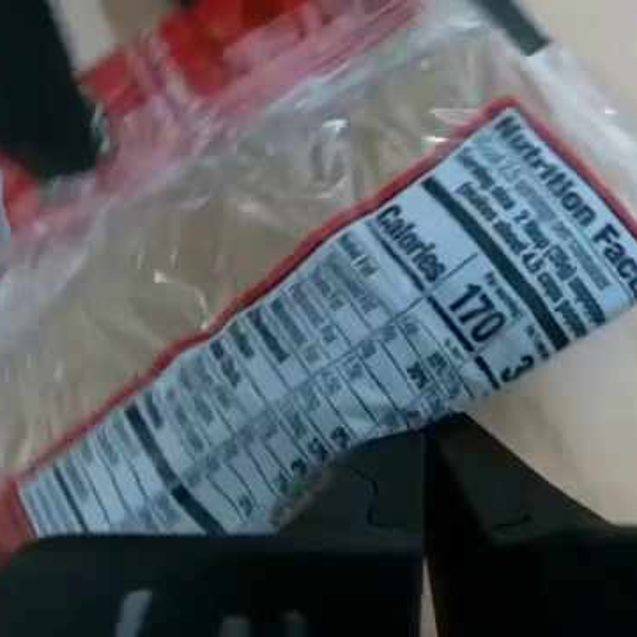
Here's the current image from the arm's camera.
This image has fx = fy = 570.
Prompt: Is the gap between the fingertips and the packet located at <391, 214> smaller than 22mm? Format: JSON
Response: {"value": false}

